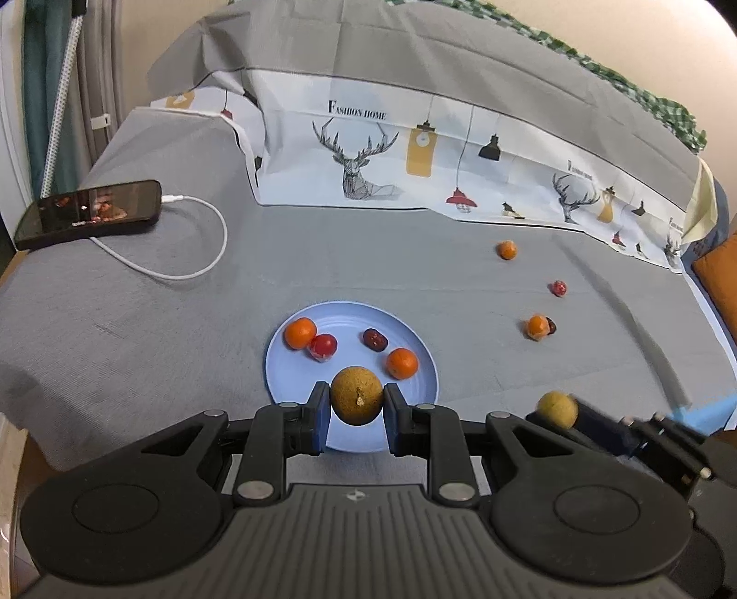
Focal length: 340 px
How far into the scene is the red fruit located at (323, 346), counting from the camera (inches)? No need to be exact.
15 in
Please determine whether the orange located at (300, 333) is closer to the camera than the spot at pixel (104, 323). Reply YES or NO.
NO
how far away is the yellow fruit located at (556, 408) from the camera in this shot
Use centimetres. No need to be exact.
16 cm
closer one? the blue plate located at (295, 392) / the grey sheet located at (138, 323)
The grey sheet
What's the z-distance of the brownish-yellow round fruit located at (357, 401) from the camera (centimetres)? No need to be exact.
13 cm
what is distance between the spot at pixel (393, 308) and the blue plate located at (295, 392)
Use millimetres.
195 mm
